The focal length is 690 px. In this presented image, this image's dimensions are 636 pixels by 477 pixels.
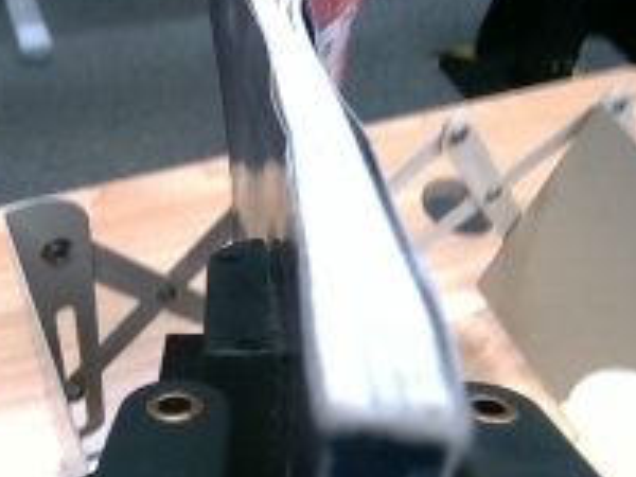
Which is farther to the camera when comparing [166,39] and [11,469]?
[166,39]

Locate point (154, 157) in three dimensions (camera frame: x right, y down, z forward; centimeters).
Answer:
(-31.6, -15.5, 129.9)

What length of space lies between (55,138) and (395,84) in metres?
0.779

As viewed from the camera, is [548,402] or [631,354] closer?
[631,354]

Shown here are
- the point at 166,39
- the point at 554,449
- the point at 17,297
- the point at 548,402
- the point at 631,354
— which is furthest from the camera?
the point at 166,39

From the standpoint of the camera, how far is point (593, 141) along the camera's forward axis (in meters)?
0.298

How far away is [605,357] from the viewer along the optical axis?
322 millimetres

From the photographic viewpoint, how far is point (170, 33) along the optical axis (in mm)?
1558

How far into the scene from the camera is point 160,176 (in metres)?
0.421

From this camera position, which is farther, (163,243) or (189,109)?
(189,109)

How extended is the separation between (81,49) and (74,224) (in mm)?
1406

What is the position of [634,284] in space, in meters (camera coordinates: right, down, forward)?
(0.126, 0.019, 0.298)

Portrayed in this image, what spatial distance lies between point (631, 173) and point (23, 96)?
1296 millimetres

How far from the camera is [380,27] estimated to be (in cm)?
177.0

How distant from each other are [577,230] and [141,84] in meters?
1.253

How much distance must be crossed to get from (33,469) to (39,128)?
44.08 inches

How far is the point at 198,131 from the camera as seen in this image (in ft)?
4.495

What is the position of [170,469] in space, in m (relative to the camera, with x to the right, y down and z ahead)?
(-0.014, 0.022, 0.063)

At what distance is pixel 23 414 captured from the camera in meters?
0.309

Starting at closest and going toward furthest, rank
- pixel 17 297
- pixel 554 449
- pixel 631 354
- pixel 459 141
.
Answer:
pixel 554 449 → pixel 459 141 → pixel 631 354 → pixel 17 297

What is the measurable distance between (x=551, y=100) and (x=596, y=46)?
48.37 inches

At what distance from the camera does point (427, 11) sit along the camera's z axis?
1.855 m

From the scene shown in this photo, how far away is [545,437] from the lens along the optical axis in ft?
0.239
